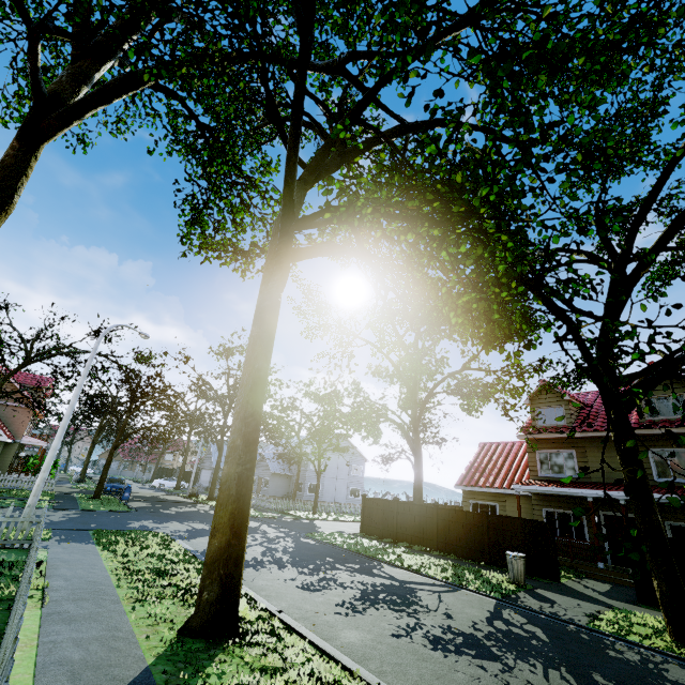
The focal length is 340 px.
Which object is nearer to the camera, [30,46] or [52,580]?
[52,580]

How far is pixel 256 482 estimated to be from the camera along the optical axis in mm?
48094

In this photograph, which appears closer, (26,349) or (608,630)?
(608,630)

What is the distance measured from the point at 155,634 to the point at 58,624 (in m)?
1.57

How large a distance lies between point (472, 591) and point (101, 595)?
10369 millimetres

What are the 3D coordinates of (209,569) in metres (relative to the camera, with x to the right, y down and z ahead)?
(-2.43, 4.15, 6.25)

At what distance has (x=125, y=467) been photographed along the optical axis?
7938cm

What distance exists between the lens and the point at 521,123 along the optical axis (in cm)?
524

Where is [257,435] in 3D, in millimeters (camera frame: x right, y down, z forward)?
(-1837, 1999, 7395)

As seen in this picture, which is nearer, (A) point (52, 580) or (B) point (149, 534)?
(A) point (52, 580)

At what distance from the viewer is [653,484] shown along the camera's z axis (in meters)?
15.4

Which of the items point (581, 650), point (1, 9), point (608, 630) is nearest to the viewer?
point (581, 650)

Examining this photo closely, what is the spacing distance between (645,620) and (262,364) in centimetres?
1242

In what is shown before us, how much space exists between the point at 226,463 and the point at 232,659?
3061 mm

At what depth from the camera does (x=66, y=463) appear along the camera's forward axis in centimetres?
6022

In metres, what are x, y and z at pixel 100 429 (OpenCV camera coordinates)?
(-31.90, 11.48, 45.06)

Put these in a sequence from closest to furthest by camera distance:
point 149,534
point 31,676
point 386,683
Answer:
1. point 31,676
2. point 386,683
3. point 149,534

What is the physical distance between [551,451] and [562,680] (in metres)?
15.4

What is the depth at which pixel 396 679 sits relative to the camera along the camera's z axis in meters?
5.36

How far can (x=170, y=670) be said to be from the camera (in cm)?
470

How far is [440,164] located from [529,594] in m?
13.1

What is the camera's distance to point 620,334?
517cm

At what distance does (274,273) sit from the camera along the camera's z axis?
8273mm
